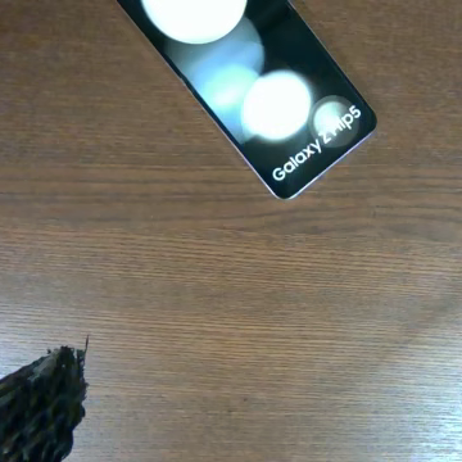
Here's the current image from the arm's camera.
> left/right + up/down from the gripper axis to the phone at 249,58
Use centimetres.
Move 1.9 cm to the left and 5.8 cm up.
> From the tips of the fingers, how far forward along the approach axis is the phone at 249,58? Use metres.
0.170 m forward.
